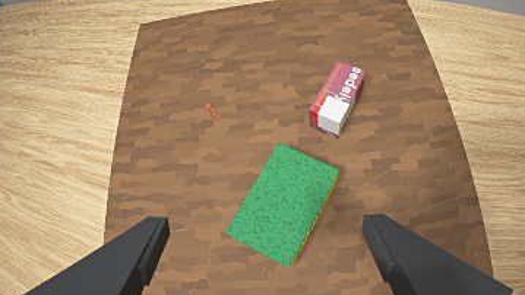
Which way is the box at (x=337, y=100) from the gripper, left or right?
Answer: Right
lateral delta fingertips to the sponge at (x=284, y=205)
Answer: 0.018 meters to the right
How far apart are the jaw tips and pixel (x=44, y=161)?
Answer: Approximately 0.426 meters
Determine if the end effector, advanced 0.1 meters along its pointing direction, would still be short of the box at (x=337, y=100).
Answer: Yes
Pixel (x=174, y=175) closer than 0.2 meters to the fingertips?
Answer: No
In this picture, how far from the camera is the sponge at (x=284, y=205)?
Answer: Approximately 0.294 meters
